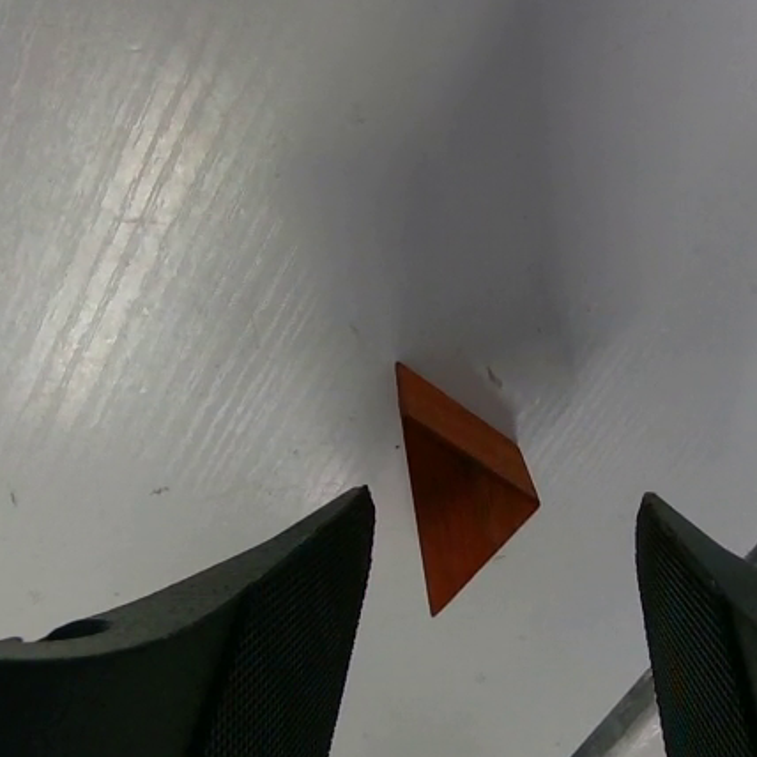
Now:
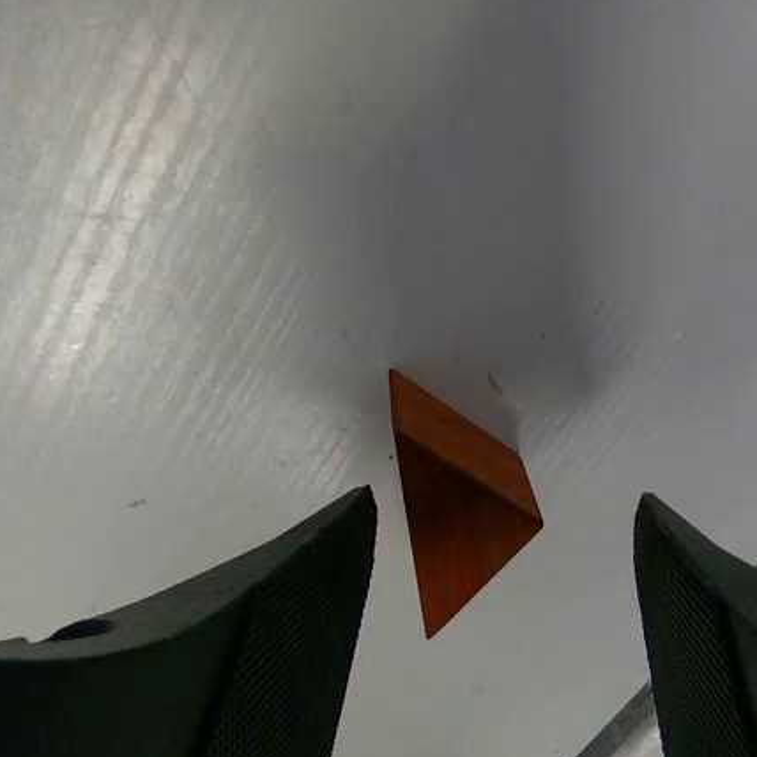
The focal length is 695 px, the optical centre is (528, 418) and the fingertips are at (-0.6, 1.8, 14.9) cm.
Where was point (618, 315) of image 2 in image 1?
[607, 312]
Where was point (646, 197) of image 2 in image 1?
[632, 203]
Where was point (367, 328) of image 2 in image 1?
[375, 324]
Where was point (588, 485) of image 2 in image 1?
[584, 474]
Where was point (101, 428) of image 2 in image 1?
[129, 419]
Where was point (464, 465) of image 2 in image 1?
[465, 447]
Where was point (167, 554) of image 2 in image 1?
[187, 540]
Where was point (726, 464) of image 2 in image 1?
[714, 454]
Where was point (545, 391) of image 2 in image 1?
[541, 383]
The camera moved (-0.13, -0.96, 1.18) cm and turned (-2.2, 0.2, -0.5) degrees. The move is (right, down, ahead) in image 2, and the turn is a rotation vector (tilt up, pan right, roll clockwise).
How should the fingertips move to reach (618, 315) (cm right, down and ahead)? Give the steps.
In image 1: (607, 312)
Lens distortion: small
Corrected for the turn = (607, 312) rotated by (2.2, -0.2, 0.5) degrees = (606, 285)
Disparity in y = 285 − 315 = -30 px
Pixels from centre = 285 − 418 = -133 px
Depth = (focal length × move down − pixels from centre × move ahead) / disparity = (695 × (-0.96) − (-133) × 1.18) / (-30) = (-667.2 − (-156.94)) / (-30) = -510.26 / (-30) = 17.0 cm
Right of the camera = (x − centre x) × depth / focal length = (618 − 528) × 17.0 / 695 = 2.2 cm
Down from the camera = (y − centre y) × depth / focal length = (315 − 418) × 17.0 / 695 = -2.5 cm
From the fingertips = (right, down, depth) − fingertips = (2.2, -2.5, 17.0) − (-0.6, 1.8, 14.9) = (2.8, -4.3, 2.1) cm
If I closed now, would that point be between the fingertips? no
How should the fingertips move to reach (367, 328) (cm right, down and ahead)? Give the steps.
In image 1: (375, 324)
Lens distortion: small
Corrected for the turn = (375, 324) rotated by (2.2, -0.2, 0.5) degrees = (372, 295)
Disparity in y = 295 − 328 = -33 px
Pixels from centre = 295 − 418 = -123 px
Depth = (focal length × move down − pixels from centre × move ahead) / disparity = (695 × (-0.96) − (-123) × 1.18) / (-33) = (-667.2 − (-145.14)) / (-33) = -522.06 / (-33) = 15.8 cm
Right of the camera = (x − centre x) × depth / focal length = (367 − 528) × 15.8 / 695 = -3.7 cm
Down from the camera = (y − centre y) × depth / focal length = (328 − 418) × 15.8 / 695 = -2.0 cm
From the fingertips = (right, down, depth) − fingertips = (-3.7, -2.0, 15.8) − (-0.6, 1.8, 14.9) = (-3.1, -3.8, 0.9) cm
If I closed now, would that point be between the fingertips? no
